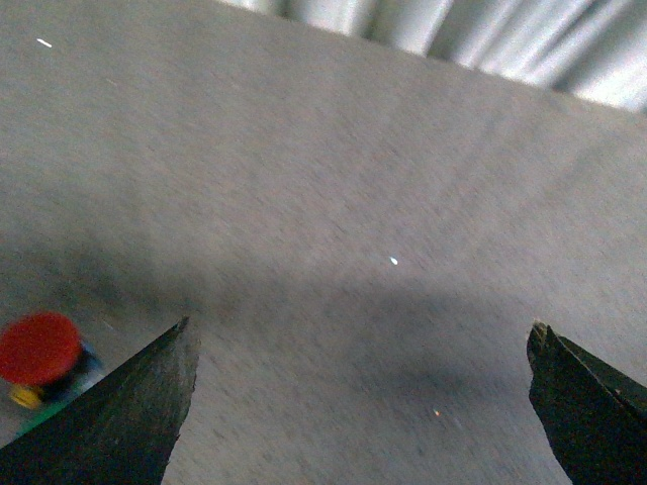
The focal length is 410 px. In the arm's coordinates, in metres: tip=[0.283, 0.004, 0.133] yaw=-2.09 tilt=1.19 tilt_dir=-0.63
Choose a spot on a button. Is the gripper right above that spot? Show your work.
Button: pixel (38, 350)
Going straight down, the gripper lands at: (247, 463)
Gap right in the image ~ -0.109 m
Gap up in the image ~ 0.027 m
Image right, in the arm's axes = (cos(yaw), sin(yaw)) = (cos(-2.09), sin(-2.09)) = (-0.496, -0.868)
Image up, in the arm's axes = (-sin(yaw), cos(yaw)) = (0.868, -0.496)
Move = gap right * image right + gap up * image up = -0.109 * (-0.496, -0.868) + 0.027 * (0.868, -0.496) = (0.077, 0.081) m
Target = tip + move = (0.283, 0.004) + (0.077, 0.081) = (0.360, 0.085) m
Length of the move = sqrt(0.077**2 + 0.081**2) = 0.112 m
Lined up (within 0.02 m)? 0.112 >= 0.02, so no
